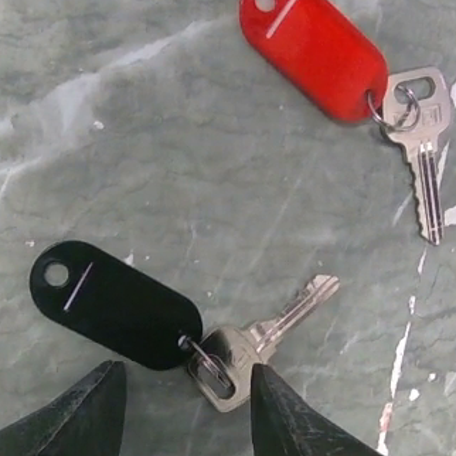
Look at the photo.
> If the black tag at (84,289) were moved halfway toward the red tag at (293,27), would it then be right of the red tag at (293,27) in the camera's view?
no
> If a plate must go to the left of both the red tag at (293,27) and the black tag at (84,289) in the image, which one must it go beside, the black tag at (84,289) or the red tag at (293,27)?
the black tag
